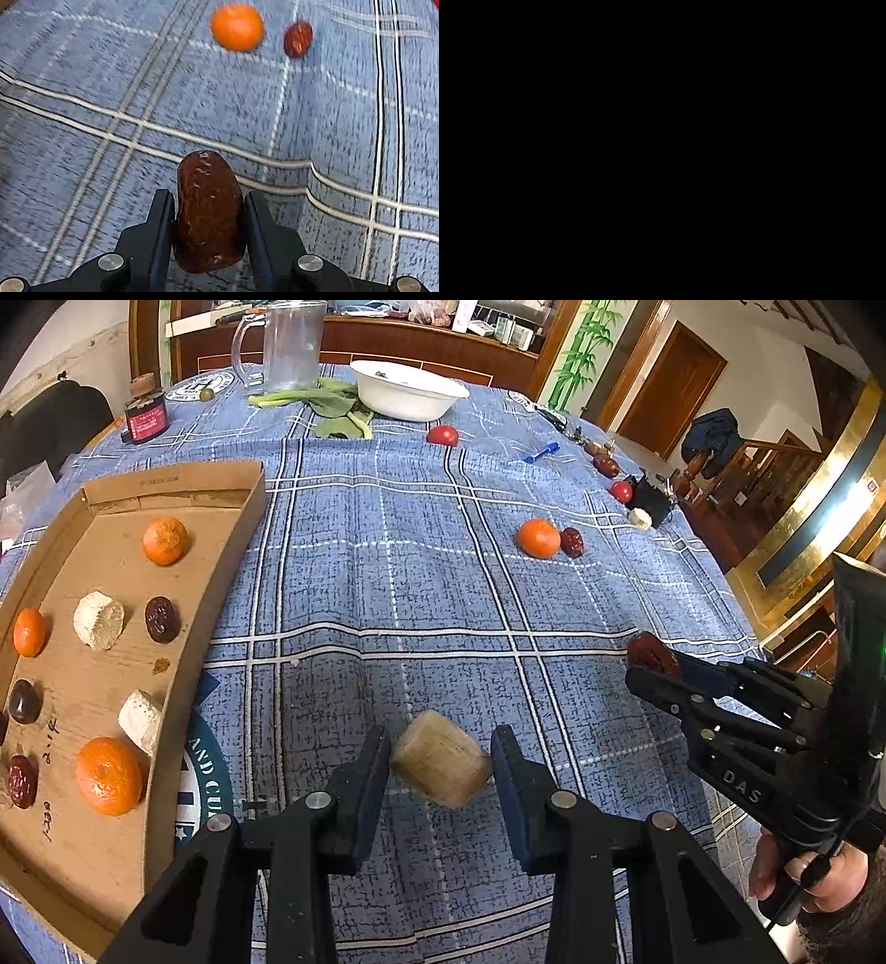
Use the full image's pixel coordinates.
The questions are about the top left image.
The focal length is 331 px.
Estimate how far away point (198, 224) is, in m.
0.102
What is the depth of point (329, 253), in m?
0.136
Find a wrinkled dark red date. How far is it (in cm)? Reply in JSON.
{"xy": [209, 211], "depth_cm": 10.4}
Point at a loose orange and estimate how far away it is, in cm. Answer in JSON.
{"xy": [236, 26], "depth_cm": 19.9}
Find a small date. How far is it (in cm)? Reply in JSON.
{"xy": [298, 38], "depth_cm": 20.3}
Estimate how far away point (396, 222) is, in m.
0.143
